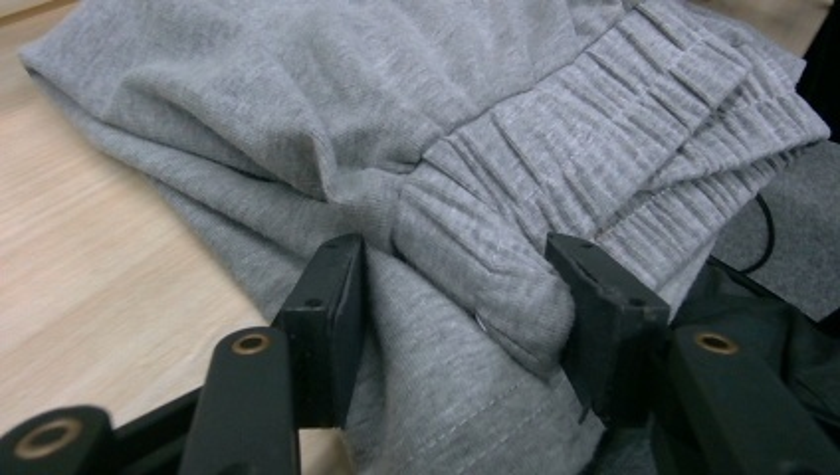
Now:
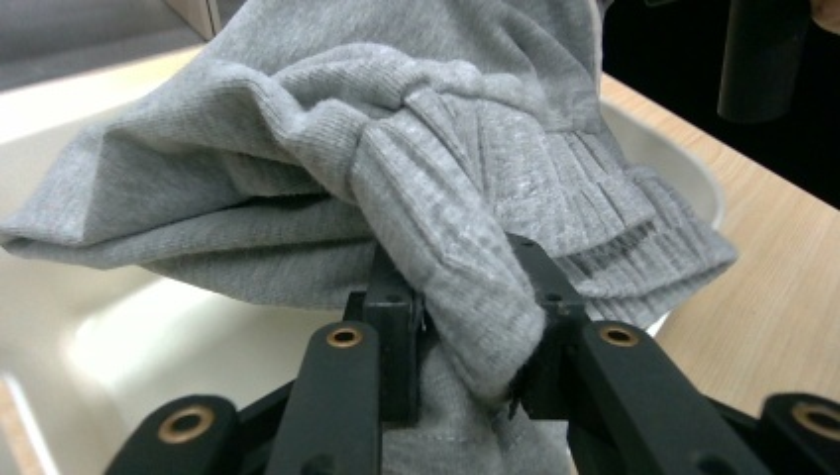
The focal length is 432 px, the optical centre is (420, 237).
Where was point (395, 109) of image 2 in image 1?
moved
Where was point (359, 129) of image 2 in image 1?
moved
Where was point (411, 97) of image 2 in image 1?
moved
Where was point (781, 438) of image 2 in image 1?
on the gripper
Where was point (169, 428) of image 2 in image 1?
on the gripper
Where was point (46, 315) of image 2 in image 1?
out of view
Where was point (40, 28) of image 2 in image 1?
out of view
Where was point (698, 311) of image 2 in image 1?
out of view
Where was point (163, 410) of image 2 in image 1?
on the gripper
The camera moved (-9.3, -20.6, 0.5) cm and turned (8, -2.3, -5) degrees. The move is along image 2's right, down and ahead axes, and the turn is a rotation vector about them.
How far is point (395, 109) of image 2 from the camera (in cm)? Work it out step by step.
Match in image 1: it moved, so can't triangulate
Depth ≈ 9.7 cm
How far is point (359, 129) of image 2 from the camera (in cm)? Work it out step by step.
Match in image 1: it moved, so can't triangulate
Depth ≈ 8.9 cm
